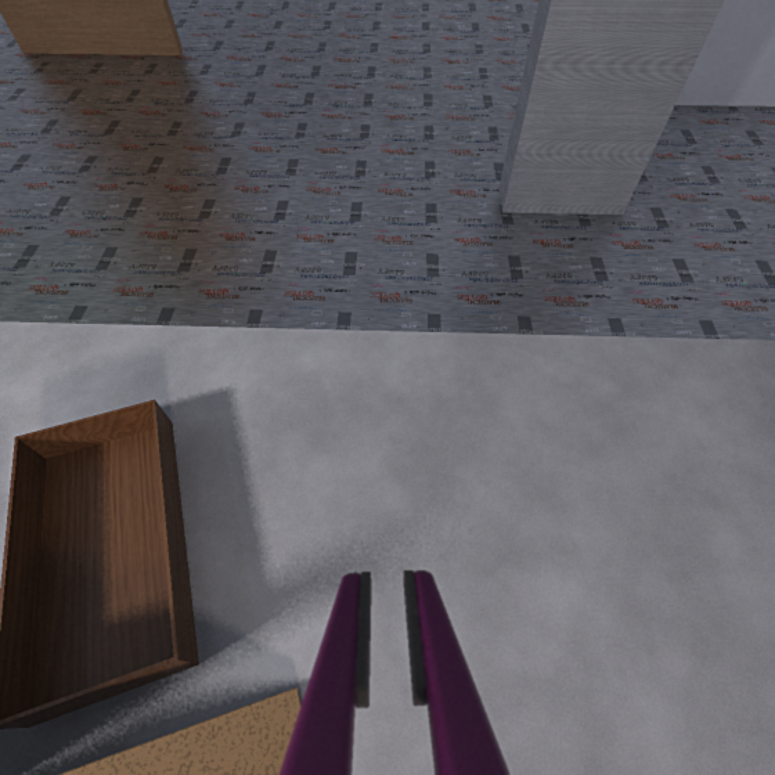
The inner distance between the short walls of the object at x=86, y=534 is 13.4 cm.
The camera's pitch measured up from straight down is 34°.
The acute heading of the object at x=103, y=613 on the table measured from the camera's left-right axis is 71°.
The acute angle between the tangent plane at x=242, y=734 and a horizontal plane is 24°.
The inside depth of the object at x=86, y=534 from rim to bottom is 2.5 cm.
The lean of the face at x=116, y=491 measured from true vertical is 90°.
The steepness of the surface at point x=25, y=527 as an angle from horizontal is 90°.
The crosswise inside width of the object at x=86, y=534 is 7.0 cm.
